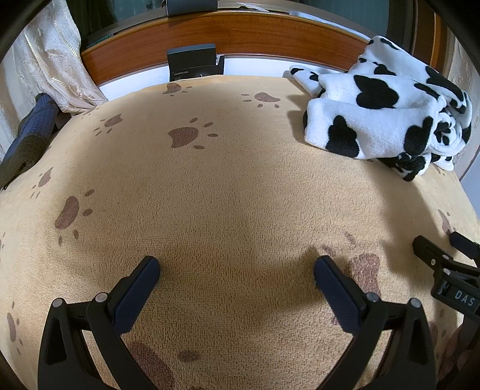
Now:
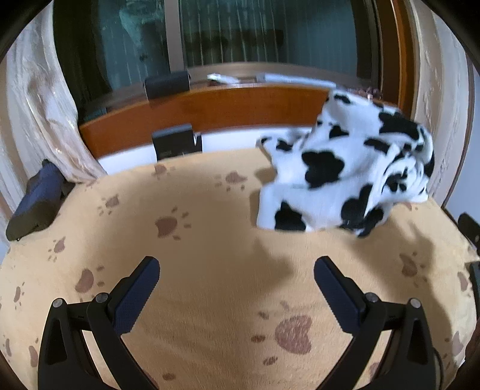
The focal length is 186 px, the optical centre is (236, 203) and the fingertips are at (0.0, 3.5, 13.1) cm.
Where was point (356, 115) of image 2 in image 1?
[404, 60]
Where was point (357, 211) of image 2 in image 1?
[419, 142]
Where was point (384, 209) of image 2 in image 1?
[426, 159]
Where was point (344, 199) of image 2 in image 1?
[407, 124]
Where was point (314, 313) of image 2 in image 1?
[379, 251]
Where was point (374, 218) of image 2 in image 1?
[420, 164]
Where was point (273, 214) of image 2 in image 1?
[326, 128]
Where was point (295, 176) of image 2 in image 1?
[347, 97]
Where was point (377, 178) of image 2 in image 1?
[435, 116]
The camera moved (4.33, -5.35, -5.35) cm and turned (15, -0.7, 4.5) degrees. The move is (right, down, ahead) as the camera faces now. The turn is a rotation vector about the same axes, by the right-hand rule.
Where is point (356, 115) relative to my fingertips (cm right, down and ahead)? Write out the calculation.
In image 1: (404, 60)
Lens distortion: too large to triangulate
Depth ~ 21.3 cm
Right of the camera ~ 18.3 cm
Down from the camera ~ -13.3 cm
From the fingertips = (right, down, depth) - fingertips = (18.3, -13.3, 21.3) - (0.0, 3.5, 13.1) = (18.3, -16.8, 8.2) cm
Would the fingertips close on that exact spot? no
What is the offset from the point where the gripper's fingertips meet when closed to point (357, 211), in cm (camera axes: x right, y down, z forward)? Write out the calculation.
In image 1: (419, 142)
Lens distortion: too large to triangulate
Depth ~ 16.9 cm
Right of the camera ~ 13.1 cm
Down from the camera ~ 0.9 cm
From the fingertips = (right, down, depth) - fingertips = (13.1, 0.9, 16.9) - (0.0, 3.5, 13.1) = (13.1, -2.6, 3.8) cm
Would the fingertips close on that exact spot? no
